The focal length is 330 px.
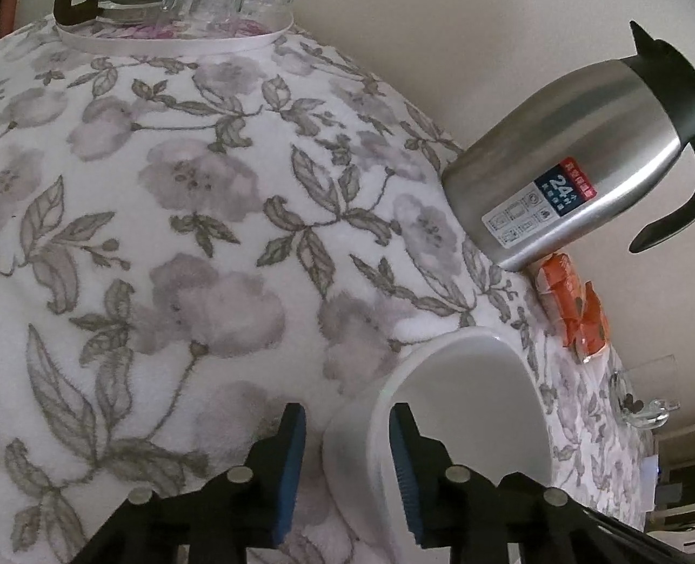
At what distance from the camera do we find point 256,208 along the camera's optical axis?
0.586ft

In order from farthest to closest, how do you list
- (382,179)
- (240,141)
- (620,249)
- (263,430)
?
(620,249), (382,179), (240,141), (263,430)

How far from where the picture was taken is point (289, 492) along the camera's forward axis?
6.8cm

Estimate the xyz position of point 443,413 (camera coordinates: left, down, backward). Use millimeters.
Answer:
(-52, 69, -162)

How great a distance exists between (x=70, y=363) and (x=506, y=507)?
0.525 ft

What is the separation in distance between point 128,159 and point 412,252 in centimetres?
19.2

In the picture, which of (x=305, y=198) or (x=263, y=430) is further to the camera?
(x=305, y=198)

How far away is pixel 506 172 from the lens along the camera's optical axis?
23.1 cm

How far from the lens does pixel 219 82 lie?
0.698 ft

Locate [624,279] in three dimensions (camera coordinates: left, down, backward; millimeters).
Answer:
(-420, -23, -376)

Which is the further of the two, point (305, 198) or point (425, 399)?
point (305, 198)

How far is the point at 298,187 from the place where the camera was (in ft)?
0.660

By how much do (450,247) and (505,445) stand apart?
0.157 m

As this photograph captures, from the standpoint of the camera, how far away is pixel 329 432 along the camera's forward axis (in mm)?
134

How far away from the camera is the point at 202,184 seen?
0.551 feet

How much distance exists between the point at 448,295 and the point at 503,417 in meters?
0.102

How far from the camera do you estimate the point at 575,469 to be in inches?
9.24

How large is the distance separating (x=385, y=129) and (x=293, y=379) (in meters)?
0.243

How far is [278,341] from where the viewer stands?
15.2 centimetres

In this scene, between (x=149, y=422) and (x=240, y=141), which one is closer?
(x=149, y=422)

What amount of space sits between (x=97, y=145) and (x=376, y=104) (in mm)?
257

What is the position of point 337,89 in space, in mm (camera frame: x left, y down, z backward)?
(9, -189, -284)

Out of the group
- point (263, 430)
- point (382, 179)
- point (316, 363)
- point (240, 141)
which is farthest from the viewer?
point (382, 179)
